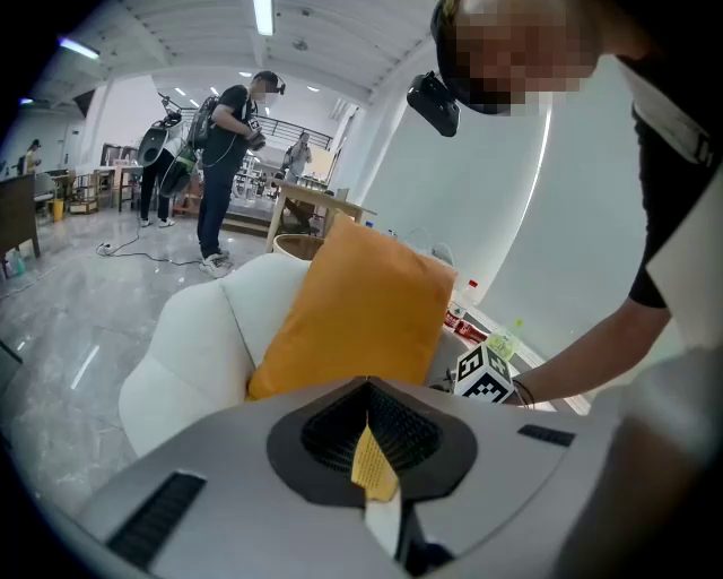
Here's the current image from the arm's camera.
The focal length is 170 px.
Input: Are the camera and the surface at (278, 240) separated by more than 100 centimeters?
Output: No
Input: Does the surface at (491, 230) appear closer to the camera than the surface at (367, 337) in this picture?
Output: No
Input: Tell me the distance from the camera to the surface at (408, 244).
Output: 97.9 centimeters from the camera.
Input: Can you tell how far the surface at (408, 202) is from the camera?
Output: 120.7 centimeters or so.
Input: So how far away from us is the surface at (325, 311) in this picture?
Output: The depth is 33.1 centimeters.
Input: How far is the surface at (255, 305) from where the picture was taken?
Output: It's roughly 37.0 centimeters from the lens.
